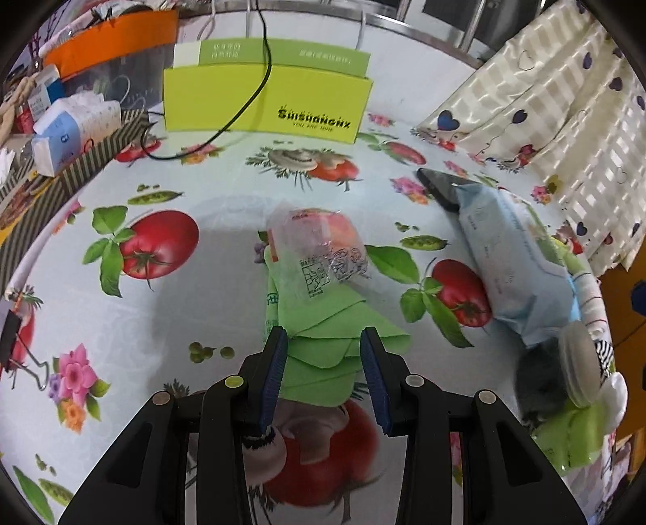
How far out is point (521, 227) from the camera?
15.2 cm

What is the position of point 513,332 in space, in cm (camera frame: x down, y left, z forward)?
(5.5, -17.0, 16.6)

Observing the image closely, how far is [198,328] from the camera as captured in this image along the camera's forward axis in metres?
0.124

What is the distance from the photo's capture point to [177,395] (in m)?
0.100

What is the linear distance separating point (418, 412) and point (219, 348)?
0.103 metres

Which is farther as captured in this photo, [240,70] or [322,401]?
[240,70]

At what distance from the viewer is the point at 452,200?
0.807 feet

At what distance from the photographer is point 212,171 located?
0.692 ft

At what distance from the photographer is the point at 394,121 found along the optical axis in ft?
1.384

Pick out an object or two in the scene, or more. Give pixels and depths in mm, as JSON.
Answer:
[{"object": "folded green cloth", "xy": [323, 323], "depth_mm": 132}]

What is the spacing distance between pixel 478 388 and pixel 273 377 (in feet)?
0.458

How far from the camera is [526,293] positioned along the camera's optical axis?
13.2 cm

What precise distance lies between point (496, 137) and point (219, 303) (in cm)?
58.7

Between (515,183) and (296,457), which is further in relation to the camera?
(515,183)

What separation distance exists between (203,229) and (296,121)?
20.0 centimetres

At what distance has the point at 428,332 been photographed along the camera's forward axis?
15.2 centimetres

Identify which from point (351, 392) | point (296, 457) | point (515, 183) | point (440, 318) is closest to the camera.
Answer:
point (296, 457)

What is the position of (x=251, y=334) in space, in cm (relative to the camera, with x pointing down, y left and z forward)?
(3.5, 3.8, 13.0)
